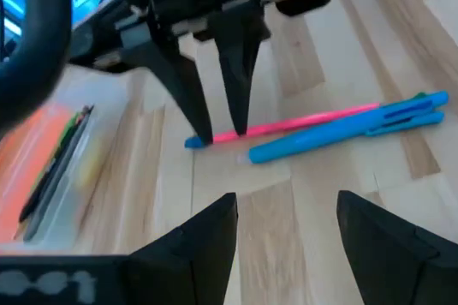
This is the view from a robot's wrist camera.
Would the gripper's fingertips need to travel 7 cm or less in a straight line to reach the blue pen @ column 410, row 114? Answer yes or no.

No.

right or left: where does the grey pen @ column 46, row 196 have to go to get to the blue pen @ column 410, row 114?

right

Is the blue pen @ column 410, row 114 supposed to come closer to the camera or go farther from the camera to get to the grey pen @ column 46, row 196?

farther

